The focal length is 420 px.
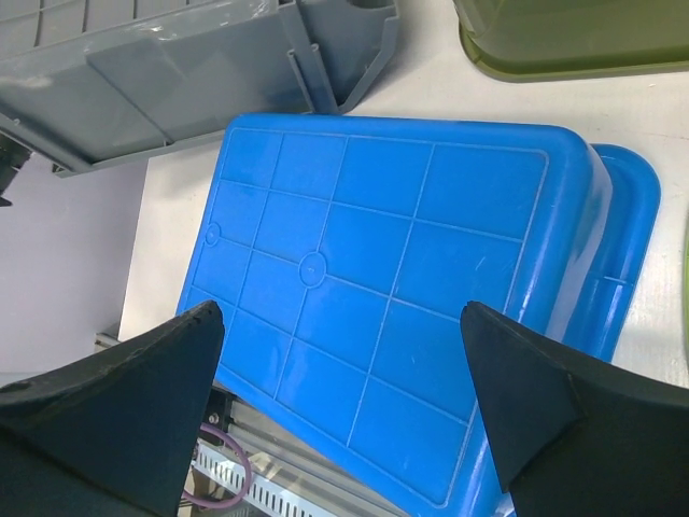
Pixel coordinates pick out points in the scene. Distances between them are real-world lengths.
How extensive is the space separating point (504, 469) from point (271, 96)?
436mm

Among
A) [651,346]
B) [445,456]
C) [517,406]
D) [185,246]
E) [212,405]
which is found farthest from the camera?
[185,246]

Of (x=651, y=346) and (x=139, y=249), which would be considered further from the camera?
(x=139, y=249)

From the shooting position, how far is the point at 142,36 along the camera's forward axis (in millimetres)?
372

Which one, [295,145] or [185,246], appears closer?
[295,145]

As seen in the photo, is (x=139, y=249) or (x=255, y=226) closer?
(x=255, y=226)

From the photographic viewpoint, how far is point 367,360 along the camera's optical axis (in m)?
0.282

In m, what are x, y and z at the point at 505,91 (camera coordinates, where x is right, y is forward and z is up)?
(0.147, 0.383, 0.157)

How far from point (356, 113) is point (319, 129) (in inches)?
6.42

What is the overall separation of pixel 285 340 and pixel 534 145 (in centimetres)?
22.1

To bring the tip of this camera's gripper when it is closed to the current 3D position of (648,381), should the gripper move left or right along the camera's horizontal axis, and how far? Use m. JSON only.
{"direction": "right", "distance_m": 0.058}

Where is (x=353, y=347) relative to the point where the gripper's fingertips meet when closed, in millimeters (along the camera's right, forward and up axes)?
(7, 142, -42)

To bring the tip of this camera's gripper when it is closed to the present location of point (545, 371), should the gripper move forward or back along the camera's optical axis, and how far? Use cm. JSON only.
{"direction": "back", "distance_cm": 6.0}

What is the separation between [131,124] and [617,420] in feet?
1.711

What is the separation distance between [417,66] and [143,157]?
344 millimetres

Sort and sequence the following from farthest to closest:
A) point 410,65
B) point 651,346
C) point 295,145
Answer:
point 410,65, point 295,145, point 651,346

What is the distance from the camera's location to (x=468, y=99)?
1.325ft

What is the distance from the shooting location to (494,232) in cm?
24.4

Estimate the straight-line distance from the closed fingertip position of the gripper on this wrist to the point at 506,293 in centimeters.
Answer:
12.6

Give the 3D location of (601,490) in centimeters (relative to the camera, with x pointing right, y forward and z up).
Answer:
(4.5, 7.2, -4.0)

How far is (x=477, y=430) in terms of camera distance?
23.4 centimetres

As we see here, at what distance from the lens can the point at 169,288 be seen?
2.190 feet

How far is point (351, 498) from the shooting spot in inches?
16.59

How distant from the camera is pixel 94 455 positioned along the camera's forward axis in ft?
0.240

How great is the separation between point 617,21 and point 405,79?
0.701ft

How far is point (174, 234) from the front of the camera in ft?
2.225

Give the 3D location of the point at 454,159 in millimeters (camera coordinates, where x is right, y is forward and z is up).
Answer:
(69, 265, 64)
